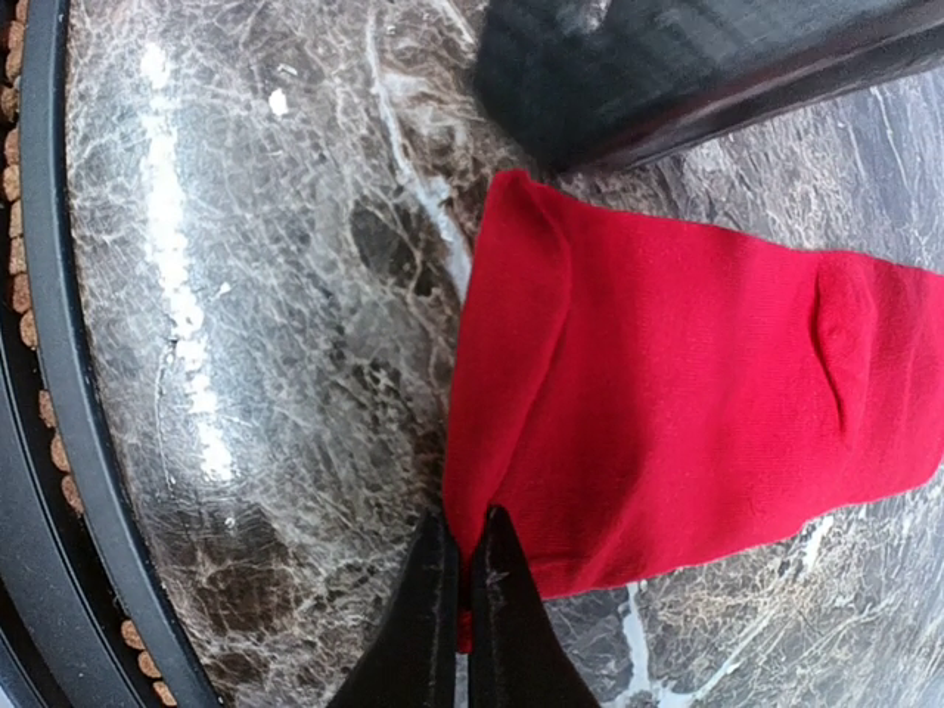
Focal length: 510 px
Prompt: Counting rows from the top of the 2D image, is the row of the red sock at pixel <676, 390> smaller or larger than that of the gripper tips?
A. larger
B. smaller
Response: B

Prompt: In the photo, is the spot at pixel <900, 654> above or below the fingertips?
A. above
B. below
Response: B

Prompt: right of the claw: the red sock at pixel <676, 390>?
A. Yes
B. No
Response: A

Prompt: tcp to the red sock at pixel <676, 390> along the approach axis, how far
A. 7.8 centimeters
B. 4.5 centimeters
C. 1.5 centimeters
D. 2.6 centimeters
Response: D

